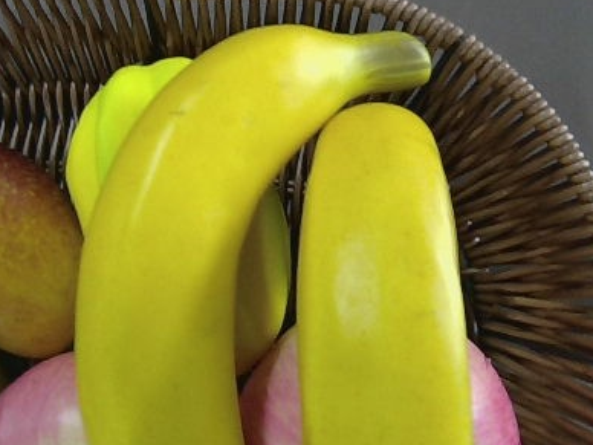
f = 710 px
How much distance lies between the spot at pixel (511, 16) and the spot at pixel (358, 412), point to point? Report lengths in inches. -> 6.9 inches
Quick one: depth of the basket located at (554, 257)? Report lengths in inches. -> 8.8 inches
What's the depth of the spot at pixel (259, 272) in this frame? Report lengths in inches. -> 8.0 inches
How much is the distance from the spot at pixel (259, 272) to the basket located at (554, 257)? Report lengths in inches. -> 3.7 inches
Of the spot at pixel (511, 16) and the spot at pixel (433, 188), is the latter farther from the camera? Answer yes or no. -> no
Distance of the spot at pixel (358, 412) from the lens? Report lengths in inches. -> 5.3 inches
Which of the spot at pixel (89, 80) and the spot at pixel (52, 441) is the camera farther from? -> the spot at pixel (89, 80)
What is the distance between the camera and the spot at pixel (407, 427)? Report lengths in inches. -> 5.2 inches
